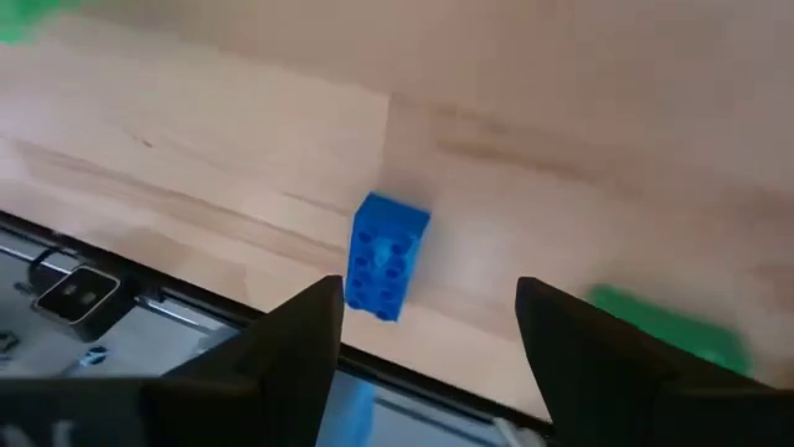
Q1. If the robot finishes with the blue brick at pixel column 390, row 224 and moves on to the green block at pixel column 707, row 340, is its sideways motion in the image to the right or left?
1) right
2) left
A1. 1)

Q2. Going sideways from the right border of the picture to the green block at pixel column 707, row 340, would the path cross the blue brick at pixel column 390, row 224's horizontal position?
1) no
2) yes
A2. 1)

